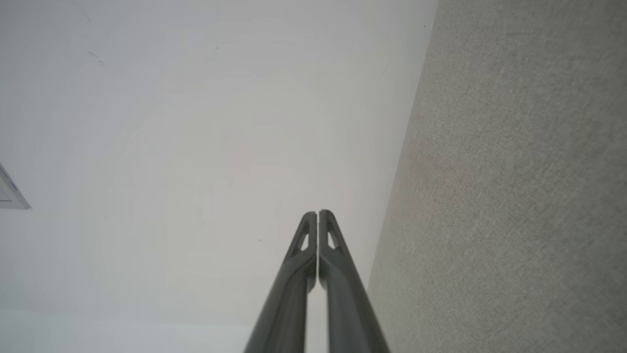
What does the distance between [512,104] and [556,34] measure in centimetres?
4.7

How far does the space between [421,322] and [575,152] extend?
0.250m

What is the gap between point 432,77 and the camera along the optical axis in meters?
0.298

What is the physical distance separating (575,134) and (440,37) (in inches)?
8.56

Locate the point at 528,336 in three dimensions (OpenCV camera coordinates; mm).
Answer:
(138, 103, 147)

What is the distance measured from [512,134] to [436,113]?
0.122m

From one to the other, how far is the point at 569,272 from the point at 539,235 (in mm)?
24

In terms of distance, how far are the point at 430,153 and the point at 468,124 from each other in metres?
0.073

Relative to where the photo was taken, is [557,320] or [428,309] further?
[428,309]

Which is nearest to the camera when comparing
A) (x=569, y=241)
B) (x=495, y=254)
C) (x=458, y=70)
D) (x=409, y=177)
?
(x=569, y=241)

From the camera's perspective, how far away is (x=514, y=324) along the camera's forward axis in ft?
0.517

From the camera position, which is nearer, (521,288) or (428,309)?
(521,288)

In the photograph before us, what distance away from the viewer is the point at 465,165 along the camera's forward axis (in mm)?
218

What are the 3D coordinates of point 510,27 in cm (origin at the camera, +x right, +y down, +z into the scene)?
(14.6, -10.9, 17.2)

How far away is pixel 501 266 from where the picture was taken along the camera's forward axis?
171 millimetres

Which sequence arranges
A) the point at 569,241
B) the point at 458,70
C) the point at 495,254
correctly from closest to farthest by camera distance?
the point at 569,241 → the point at 495,254 → the point at 458,70

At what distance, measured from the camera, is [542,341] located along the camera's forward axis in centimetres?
13.8

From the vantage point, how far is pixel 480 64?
0.205 meters

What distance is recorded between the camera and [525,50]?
0.158 meters

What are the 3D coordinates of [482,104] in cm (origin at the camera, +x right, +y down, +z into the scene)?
(14.1, -5.9, 19.9)

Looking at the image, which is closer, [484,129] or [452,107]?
[484,129]

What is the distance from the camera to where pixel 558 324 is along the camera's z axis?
0.129 meters

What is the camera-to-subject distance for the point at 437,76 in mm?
284
